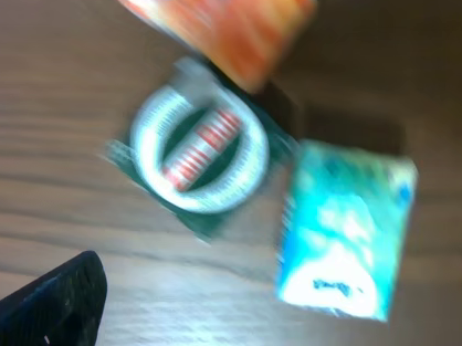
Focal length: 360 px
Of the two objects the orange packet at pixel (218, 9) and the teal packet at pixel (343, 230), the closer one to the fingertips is the teal packet.
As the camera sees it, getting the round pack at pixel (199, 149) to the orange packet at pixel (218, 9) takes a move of 0.01 m to the right, 0.05 m up and 0.02 m back.
